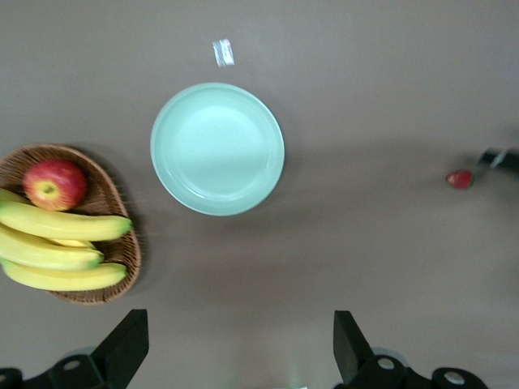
Q1. State the distance between the gripper fingertips and the brown wicker basket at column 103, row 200.
A1. 43.1 centimetres

Q2. left/right + up/down from the gripper axis to the red-yellow apple
A2. left 28.3 centimetres, up 5.9 centimetres

Q3. From the wrist cam's point of view, where is the plate at column 219, row 147 relative to the gripper's aim, horizontally and vertically?
A3. left 5.6 centimetres, up 11.1 centimetres

